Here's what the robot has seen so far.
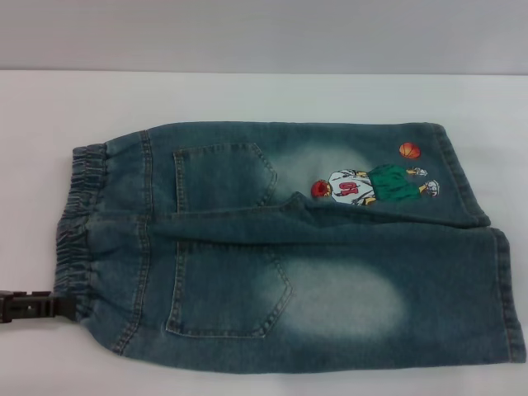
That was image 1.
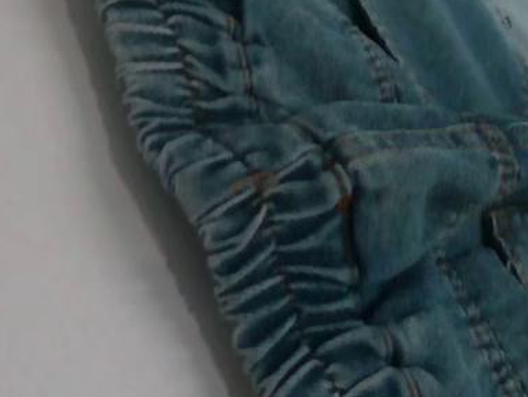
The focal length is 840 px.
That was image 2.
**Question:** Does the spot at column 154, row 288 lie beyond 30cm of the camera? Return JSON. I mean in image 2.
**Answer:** {"result": false}

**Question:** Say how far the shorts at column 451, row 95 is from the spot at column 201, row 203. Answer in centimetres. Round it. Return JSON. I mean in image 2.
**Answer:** {"result_cm": 17}

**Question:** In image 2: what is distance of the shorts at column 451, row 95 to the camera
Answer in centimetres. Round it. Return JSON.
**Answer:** {"result_cm": 35}

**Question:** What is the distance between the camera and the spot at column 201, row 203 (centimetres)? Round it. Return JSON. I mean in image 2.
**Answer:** {"result_cm": 22}

